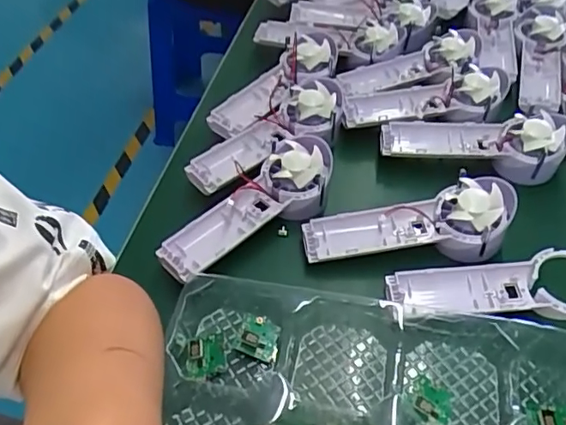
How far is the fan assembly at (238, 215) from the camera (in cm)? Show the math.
Edge pixels: (155, 251), (333, 161)
True size ≈ 17.1 cm
Apparent size = sqrt((333 - 155)^2 + (251 - 161)^2) = 199 px
Focal length ≈ 540 px
Distance from the camera = focal length * true size / apparent size = 540 * 17.1 / 199 = 46.4 cm
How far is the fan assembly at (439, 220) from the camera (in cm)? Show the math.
Edge pixels: (302, 224), (511, 222)
True size ≈ 18.3 cm
Apparent size = sqrt((511 - 302)^2 + (224 - 222)^2) = 209 px
Distance from the camera = focal length * true size / apparent size = 540 * 18.3 / 209 = 47.3 cm
